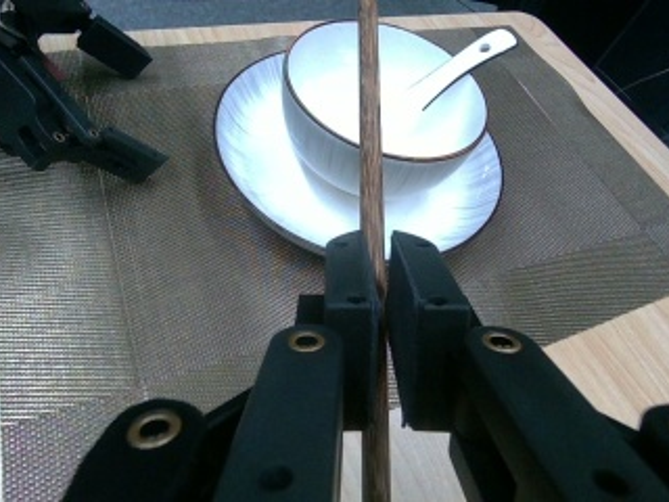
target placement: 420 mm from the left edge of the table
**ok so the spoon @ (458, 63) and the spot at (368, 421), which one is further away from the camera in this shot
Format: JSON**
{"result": "spoon @ (458, 63)"}

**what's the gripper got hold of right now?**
it's holding a thin brown wooden stick that looks like a chopstick.

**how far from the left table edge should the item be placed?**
it should go 420 mm from the left edge of the table.

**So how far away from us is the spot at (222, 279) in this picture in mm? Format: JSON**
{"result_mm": 245}

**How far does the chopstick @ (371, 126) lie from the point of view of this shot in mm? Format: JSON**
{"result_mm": 131}

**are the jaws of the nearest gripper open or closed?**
they're nearly closed, with just a narrow gap between them.

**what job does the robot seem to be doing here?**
it seems to be setting or clearing a place at a table.

